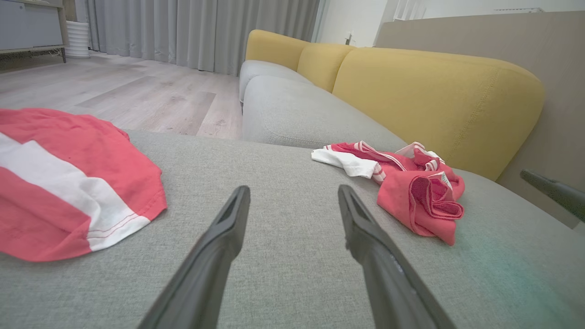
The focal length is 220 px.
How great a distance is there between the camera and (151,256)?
0.172 meters

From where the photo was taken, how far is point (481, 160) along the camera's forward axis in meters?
0.725

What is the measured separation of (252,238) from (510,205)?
1.687ft

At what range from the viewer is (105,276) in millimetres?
152

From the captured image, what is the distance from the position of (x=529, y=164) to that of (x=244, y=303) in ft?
3.384

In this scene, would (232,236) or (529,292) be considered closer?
(232,236)

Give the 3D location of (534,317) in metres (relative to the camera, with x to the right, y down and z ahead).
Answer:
(0.239, 0.141, 0.203)

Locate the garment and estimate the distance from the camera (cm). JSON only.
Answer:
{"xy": [412, 192], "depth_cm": 26.2}

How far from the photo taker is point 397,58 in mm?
1021

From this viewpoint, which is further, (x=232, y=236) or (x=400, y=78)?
(x=400, y=78)

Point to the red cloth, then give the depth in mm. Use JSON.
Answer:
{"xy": [69, 183], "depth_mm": 181}

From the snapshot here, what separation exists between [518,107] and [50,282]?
1.028 m

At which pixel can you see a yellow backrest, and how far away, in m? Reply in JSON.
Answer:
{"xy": [434, 96], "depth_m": 0.777}

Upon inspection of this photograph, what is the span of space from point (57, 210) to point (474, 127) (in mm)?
914

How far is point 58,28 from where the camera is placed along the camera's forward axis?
72.97 inches

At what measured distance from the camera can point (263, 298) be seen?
16.5 cm

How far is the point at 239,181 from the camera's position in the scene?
279mm

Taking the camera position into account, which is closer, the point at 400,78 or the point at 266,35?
the point at 400,78

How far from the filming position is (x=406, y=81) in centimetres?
91.7

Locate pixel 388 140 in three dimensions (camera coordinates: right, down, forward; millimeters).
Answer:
(318, -112, 738)
